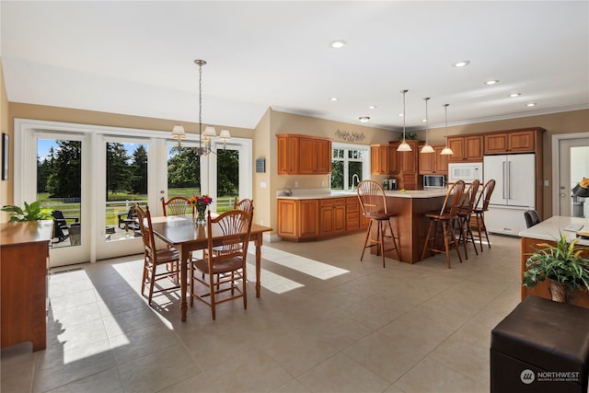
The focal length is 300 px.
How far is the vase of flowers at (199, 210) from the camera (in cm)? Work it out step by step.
Edges: (201, 195), (201, 223)
Actual size ≈ 33.3 cm
Size in pixels = 223 − 195 = 28 px
Depth = focal length × actual size ÷ size in pixels = 300 × 33.3 ÷ 28 = 356.8 cm
